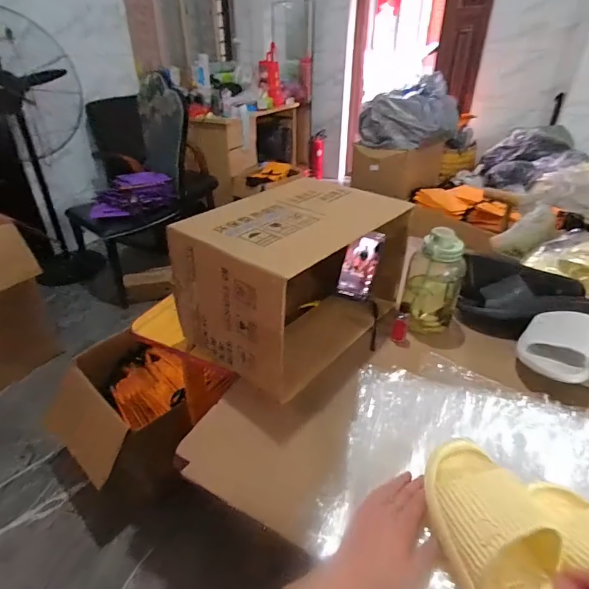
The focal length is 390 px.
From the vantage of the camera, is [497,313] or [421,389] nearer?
[421,389]

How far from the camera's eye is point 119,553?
1.106 meters

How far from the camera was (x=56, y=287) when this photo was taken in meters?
2.088

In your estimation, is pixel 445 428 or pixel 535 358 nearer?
pixel 445 428

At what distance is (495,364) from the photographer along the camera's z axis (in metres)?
0.762

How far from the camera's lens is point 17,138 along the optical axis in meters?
1.993

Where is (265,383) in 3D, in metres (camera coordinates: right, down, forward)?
(-0.050, 0.150, 0.657)

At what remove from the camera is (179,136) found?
2010 millimetres

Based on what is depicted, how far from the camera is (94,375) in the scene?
148.7 centimetres

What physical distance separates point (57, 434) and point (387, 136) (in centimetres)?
236.2

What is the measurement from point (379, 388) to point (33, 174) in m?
2.202

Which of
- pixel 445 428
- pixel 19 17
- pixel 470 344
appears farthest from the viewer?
pixel 19 17

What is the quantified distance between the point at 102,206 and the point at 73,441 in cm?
110.8

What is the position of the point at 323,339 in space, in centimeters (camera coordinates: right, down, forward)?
(5.7, 8.8, 77.9)

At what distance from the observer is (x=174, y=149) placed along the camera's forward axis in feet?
6.908

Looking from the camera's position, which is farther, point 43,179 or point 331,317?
point 43,179

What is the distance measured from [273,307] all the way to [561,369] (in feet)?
1.689

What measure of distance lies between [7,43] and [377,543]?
8.082ft

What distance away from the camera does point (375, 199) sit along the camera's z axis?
810 millimetres

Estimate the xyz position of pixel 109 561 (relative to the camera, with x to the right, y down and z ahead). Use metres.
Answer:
(-0.517, 0.744, 1.099)

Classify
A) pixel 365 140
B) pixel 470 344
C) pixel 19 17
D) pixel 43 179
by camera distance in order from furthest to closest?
pixel 365 140 > pixel 43 179 > pixel 19 17 > pixel 470 344

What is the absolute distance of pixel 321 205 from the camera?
0.770 metres

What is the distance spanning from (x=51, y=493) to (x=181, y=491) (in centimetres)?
45.5
